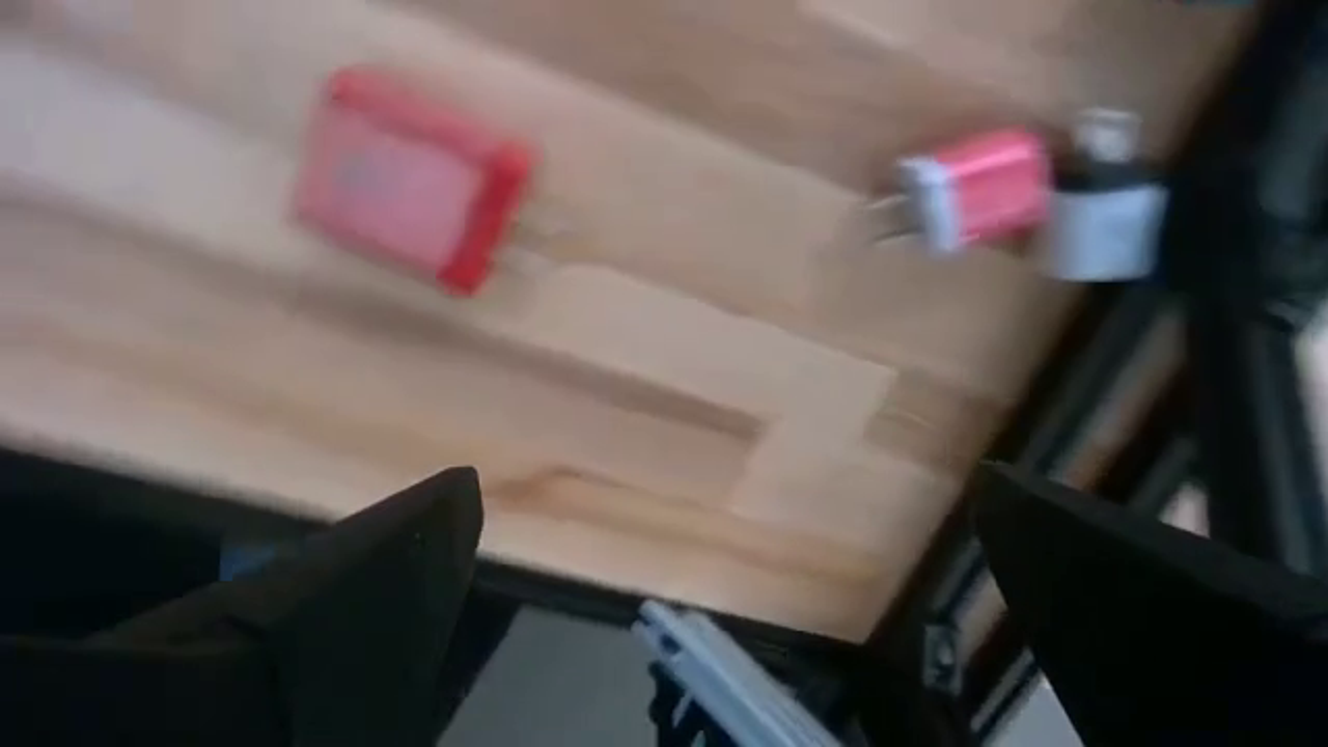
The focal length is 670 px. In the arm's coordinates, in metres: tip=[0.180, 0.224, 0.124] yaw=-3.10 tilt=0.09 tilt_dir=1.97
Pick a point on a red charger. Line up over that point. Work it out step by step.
Red charger: at (411, 175)
Where the gripper would land: (696, 258)
Gap right in the image ≈ -0.082 m
Gap up in the image ≈ 0.033 m
Image right, in the arm's axes = (cos(yaw), sin(yaw)) = (cos(-3.10), sin(-3.10)) = (-0.999, -0.042)
Image up, in the arm's axes = (-sin(yaw), cos(yaw)) = (0.042, -0.999)
Move = gap right × image right + gap up × image up = -0.082 × (-0.999, -0.042) + 0.033 × (0.042, -0.999) = (0.083, -0.030) m
Goal = tip + move = (0.180, 0.224) + (0.083, -0.030) = (0.263, 0.194) m
Length of the move = √(0.083² + (-0.030)²) = 0.088 m
Lined up before the move (within 0.02 m)? 0.088 ≥ 0.02, so no
